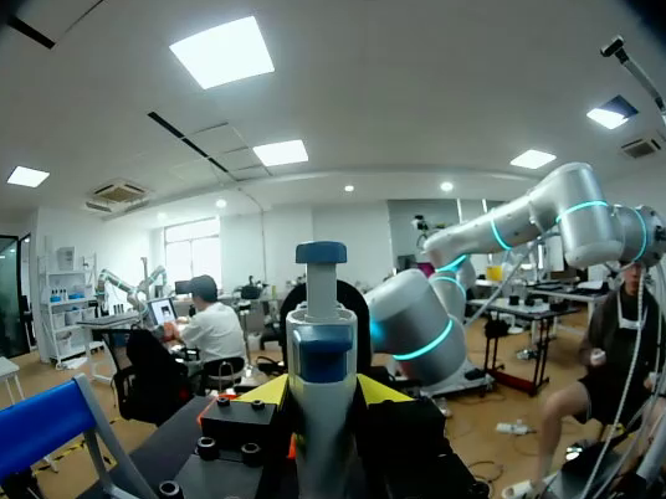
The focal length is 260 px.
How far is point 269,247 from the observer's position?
526.3cm

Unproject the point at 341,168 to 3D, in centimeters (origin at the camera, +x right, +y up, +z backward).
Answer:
(12.7, 121.7, -381.5)

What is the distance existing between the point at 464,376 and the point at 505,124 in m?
2.71

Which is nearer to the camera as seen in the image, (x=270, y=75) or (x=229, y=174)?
(x=270, y=75)

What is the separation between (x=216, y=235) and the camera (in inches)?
206.79

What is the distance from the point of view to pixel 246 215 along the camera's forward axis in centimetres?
529.5

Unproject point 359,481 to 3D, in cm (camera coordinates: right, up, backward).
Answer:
(5.5, -41.2, -33.7)

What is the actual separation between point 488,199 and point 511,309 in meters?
4.55

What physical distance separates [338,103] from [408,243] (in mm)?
3804

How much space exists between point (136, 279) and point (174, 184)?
2.75 m

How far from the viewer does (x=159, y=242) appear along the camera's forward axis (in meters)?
5.20

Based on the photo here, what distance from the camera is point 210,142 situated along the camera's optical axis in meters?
2.51

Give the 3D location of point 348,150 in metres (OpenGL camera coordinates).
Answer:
(0.208, 1.281, -3.248)

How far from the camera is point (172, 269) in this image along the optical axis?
516.2cm

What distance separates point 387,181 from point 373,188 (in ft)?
1.33

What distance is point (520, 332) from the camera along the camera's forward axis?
323.3cm

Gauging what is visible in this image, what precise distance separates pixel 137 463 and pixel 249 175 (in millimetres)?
3815

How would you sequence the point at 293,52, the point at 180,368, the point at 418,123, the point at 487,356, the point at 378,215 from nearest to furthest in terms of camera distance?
the point at 180,368 → the point at 293,52 → the point at 487,356 → the point at 418,123 → the point at 378,215

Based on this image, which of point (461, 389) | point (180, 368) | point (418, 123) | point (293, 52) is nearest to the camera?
point (180, 368)

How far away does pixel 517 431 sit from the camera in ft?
3.60

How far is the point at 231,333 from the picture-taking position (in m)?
1.70

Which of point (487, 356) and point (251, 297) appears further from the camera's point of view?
point (251, 297)

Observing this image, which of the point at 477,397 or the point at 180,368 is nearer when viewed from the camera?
the point at 180,368
